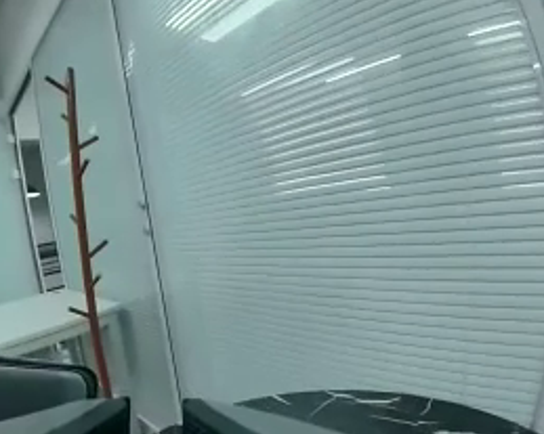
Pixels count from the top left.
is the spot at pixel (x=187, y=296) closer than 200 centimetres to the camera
Yes
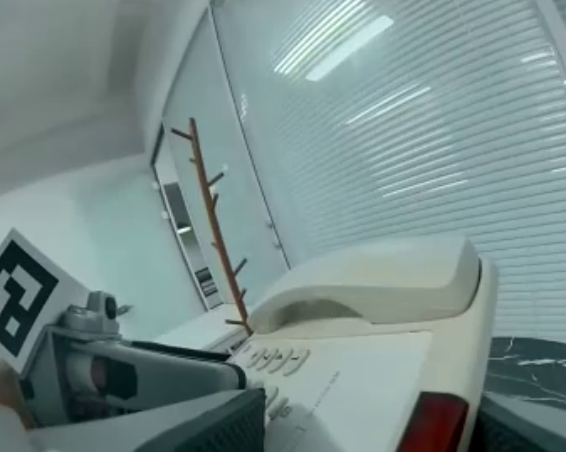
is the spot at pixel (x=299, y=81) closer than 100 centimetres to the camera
Yes
